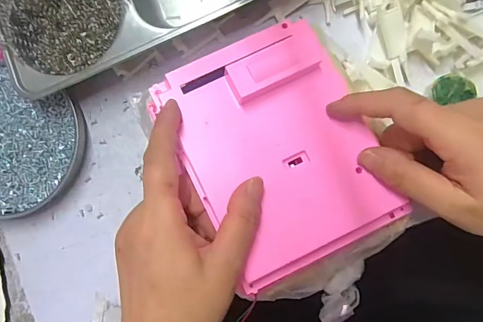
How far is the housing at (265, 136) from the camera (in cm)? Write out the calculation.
Opposite edges: (217, 50), (326, 256)
Physical span ≈ 15.7 cm
Apparent span = √((326 - 217)² + (256 - 50)²) = 233 px
Focal length ≈ 370 px
Distance = focal length · physical span / apparent span = 370 · 15.7 / 233 = 24.9 cm
